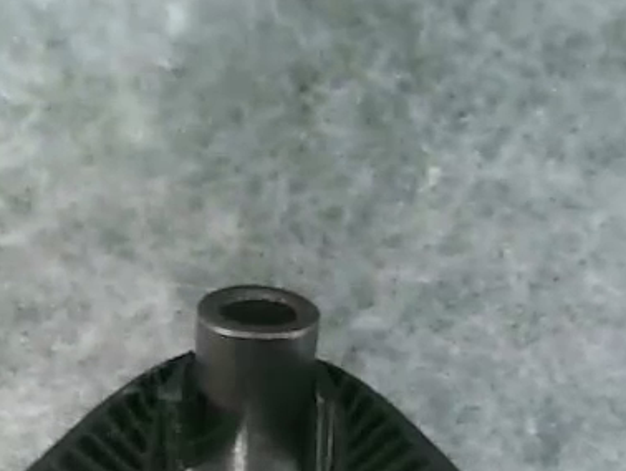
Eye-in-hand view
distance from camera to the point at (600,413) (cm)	14
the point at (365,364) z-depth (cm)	13
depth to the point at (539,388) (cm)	14
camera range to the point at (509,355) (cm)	13
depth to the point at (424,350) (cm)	13
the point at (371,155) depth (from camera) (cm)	12
